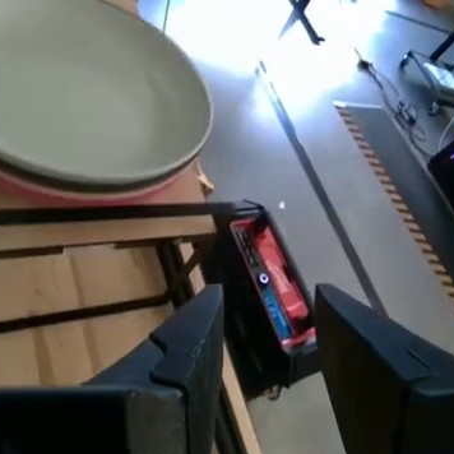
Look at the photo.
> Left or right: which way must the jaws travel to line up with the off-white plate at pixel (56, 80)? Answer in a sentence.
Relative to the end effector, the off-white plate falls on the left.
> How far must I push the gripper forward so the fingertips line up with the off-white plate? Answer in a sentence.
The approach-axis offset between the TCP and the off-white plate is 0.225 meters.
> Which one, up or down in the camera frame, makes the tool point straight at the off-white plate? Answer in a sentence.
In the wrist camera frame, the gripper points at the off-white plate by going up.
